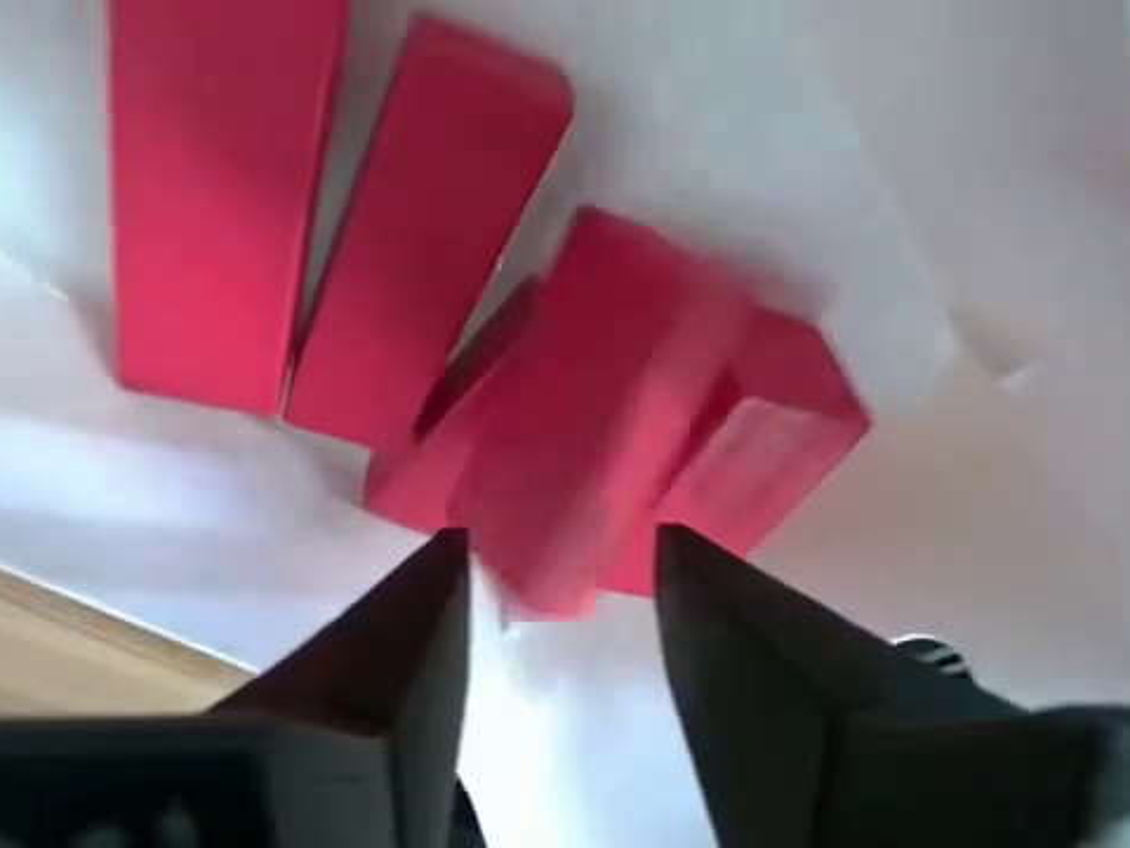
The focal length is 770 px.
Estimate the real-world distance between the red block at pixel column 224, row 62 and the red bar at pixel column 615, row 363. Give it in cm. Round it. 7
longest dimension the red bar at pixel column 615, row 363
Give it in cm. Round it. 6
Could you tell me whether the red bar at pixel column 615, row 363 would fit into a gap 1 centimetre wide? No
Estimate the camera's range to the red bar at pixel column 615, row 363. Give it in cm. Round it. 11
